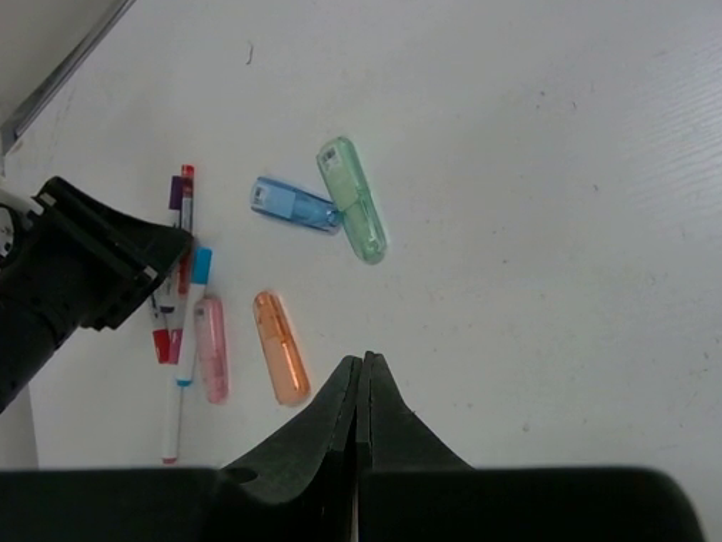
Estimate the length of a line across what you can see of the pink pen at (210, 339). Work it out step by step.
Real size ≈ 8.7 cm
Edges: (207, 297), (216, 402)
Size in pixels = √((216 − 207)² + (402 − 297)²) = 105 px
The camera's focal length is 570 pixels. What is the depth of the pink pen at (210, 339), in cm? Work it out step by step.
Depth = focal length × real size / size in pixels = 570 × 8.7 / 105 = 47.2 cm
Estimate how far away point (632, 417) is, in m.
0.268
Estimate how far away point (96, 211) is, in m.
0.393
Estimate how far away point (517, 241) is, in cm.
30.4
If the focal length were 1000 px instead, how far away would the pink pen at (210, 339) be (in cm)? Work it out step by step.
Depth = focal length × real size / size in pixels = 1000 × 8.7 / 105 = 82.9 cm
